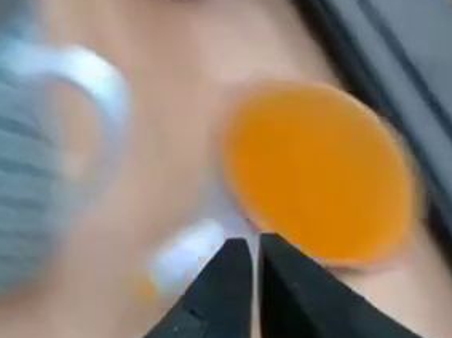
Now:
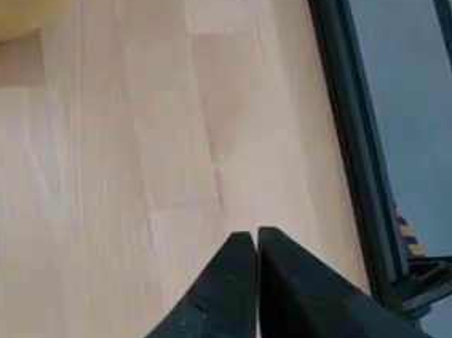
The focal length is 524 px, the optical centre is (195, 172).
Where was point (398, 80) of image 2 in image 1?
hidden
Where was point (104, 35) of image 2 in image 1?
[140, 97]
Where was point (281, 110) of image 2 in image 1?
hidden
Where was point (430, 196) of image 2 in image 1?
out of view
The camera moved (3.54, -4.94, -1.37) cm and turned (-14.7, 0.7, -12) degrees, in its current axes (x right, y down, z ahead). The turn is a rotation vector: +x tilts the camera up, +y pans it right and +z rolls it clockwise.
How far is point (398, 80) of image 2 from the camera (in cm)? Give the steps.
Same point in image 1: hidden, so can't triangulate
Depth by eye: about 154.0 cm
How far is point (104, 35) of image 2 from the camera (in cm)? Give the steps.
Same point in image 1: (140, 97)
Lens distortion: small
Corrected for the turn = (140, 97) rotated by (14.7, -0.7, 12) degrees = (162, -60)
Disparity in y = -60 - 35 = -95 px
Pixels from centre = -60 - 172 = -232 px
Depth = (focal length * move down - pixels from centre * move ahead) / disparity = (524 * (-4.94) - (-232) * (-1.37)) / (-95) = (-2588.56 - 317.84) / (-95) = -2906.4 / (-95) = 30.6 cm
